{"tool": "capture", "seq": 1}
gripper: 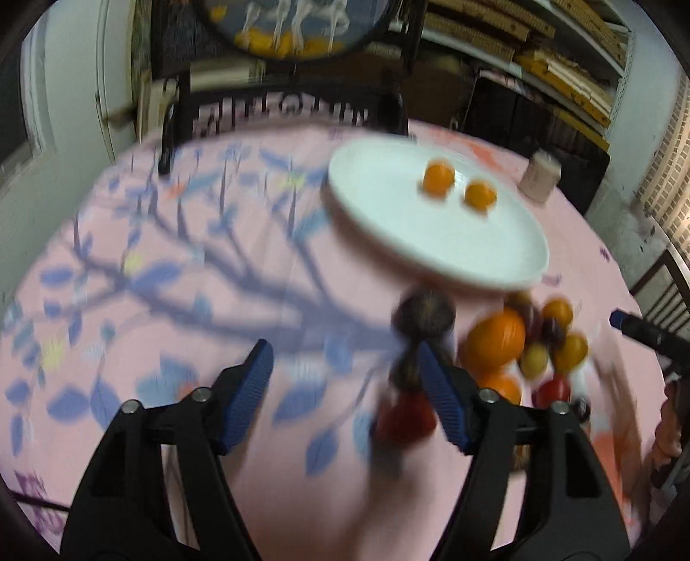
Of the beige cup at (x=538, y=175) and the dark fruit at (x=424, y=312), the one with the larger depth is the beige cup.
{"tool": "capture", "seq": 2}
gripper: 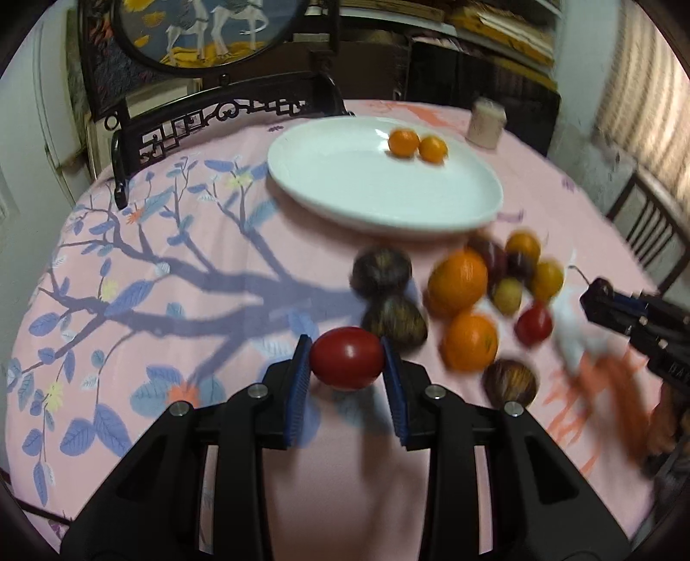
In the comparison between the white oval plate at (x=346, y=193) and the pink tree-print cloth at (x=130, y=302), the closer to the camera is the pink tree-print cloth.
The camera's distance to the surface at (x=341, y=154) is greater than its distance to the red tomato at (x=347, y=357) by 20.2 centimeters.
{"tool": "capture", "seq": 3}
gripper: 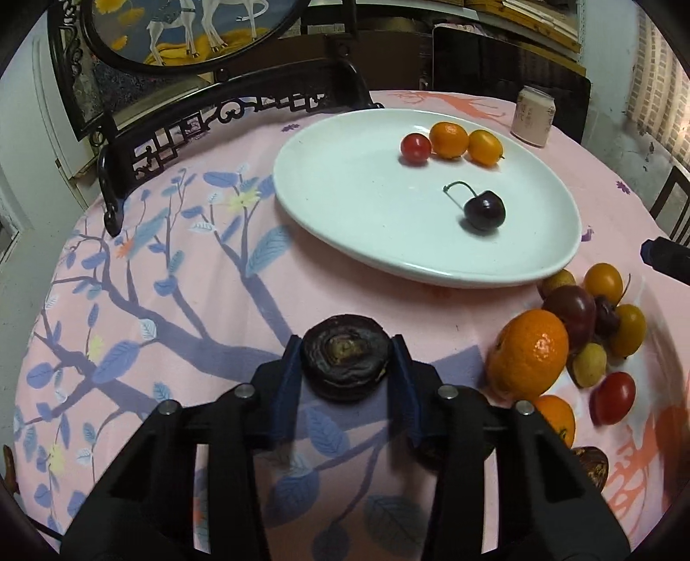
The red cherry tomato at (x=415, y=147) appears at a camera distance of 21.4 centimeters.
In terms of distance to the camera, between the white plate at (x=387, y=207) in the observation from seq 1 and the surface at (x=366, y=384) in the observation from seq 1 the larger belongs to the white plate at (x=387, y=207) in the observation from seq 1.
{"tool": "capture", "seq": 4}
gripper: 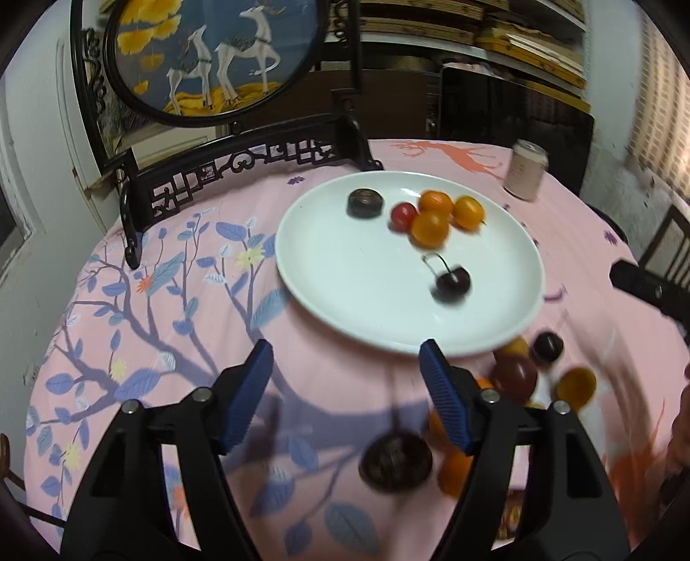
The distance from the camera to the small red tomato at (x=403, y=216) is 26.2 centimeters.
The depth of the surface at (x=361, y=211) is 28.6 centimeters.
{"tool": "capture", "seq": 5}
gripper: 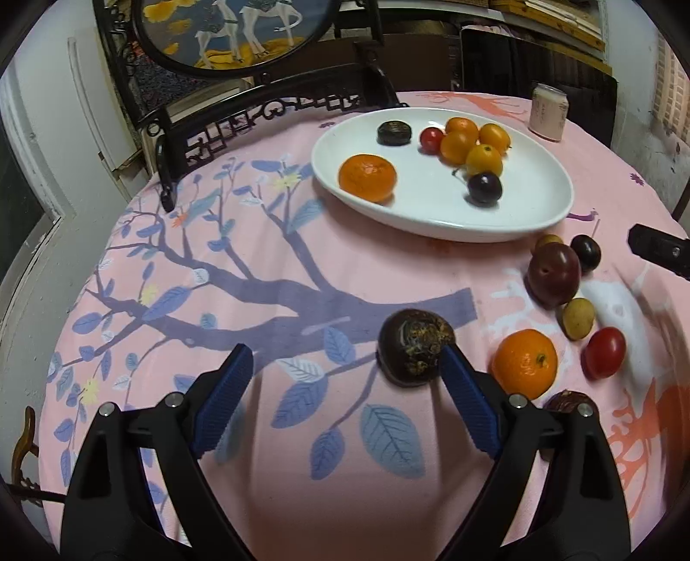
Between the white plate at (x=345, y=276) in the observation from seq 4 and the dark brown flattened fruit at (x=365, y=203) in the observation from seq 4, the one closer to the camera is the white plate.
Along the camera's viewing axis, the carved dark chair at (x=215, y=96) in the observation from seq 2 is 29.4 centimeters out.
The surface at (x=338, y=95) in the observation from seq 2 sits 37.7 centimeters from the camera.
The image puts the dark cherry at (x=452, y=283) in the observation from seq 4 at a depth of 19.6 centimeters.
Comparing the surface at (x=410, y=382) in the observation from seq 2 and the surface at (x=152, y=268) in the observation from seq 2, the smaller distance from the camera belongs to the surface at (x=410, y=382) in the observation from seq 2.
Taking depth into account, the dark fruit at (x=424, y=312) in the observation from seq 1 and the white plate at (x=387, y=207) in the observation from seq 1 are 13.2 centimeters apart.
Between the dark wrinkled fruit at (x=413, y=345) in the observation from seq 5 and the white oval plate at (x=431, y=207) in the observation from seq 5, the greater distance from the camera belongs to the white oval plate.
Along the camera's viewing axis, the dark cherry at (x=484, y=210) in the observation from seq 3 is 15.6 centimeters out.
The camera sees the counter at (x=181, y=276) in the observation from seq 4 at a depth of 24.5 centimeters.
